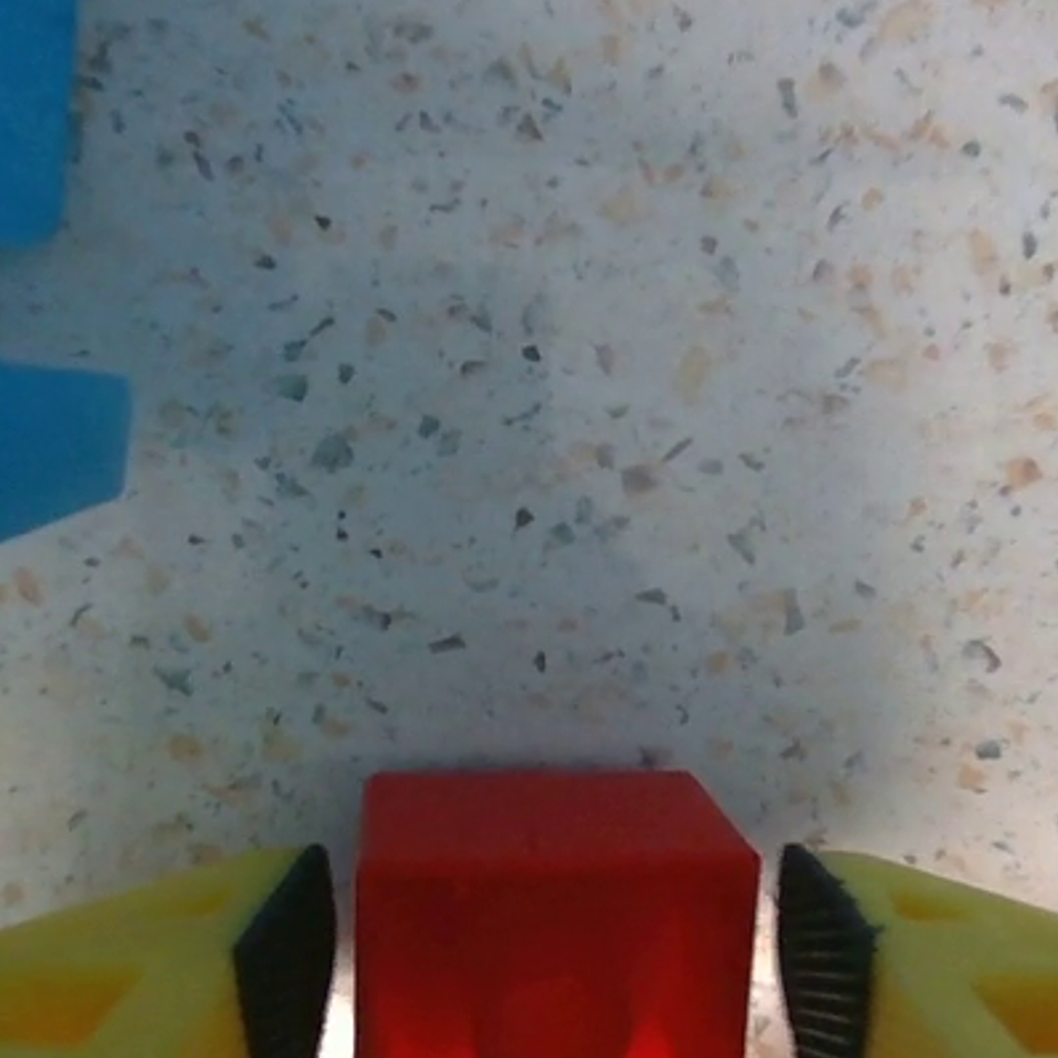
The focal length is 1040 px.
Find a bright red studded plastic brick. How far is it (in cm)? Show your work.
Position in the image: (556, 921)
Endpoints: (357, 966), (748, 966)
Span in pixels = 748 - 357 = 391 px
True span ≈ 3.2 cm
Depth = focal length × true span / span in pixels = 1040 × 3.2 / 391 = 8.5 cm
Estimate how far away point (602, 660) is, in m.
0.103
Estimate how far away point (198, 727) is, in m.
0.098
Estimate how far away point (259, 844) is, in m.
0.100
